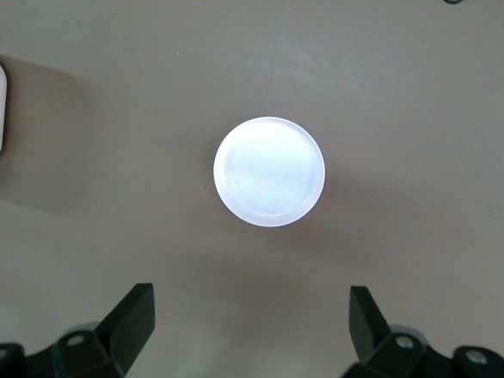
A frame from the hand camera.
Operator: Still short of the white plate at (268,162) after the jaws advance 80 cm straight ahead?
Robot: No
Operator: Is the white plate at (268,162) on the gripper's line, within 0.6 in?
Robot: No
